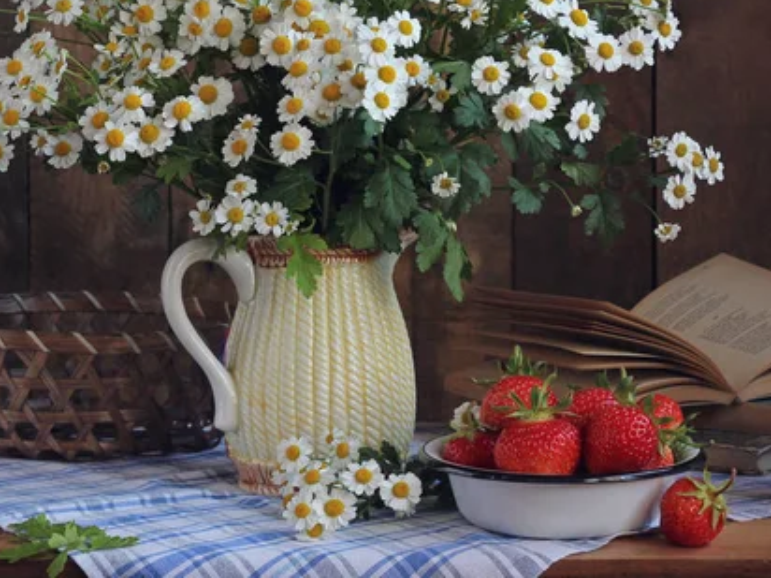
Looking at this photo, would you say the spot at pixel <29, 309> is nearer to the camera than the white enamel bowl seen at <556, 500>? No
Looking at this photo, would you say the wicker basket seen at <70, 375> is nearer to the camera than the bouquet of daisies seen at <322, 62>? No
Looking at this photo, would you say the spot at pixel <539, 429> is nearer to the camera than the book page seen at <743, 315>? Yes
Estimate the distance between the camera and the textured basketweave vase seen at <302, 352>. 1.33 meters
